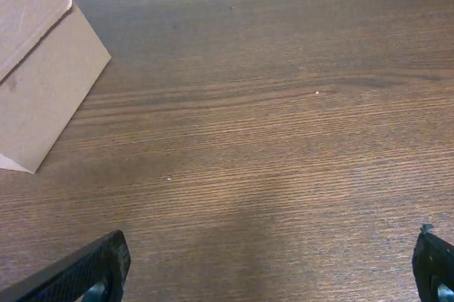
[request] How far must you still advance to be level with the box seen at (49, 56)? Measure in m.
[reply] It's 0.162 m.
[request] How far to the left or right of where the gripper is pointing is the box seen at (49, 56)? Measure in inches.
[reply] 6.9 in to the left, roughly.
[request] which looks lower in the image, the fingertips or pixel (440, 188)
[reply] In the image, the fingertips appear lower than pixel (440, 188).
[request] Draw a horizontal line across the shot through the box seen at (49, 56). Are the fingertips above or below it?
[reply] The fingertips appear below the box seen at (49, 56) in the shot.
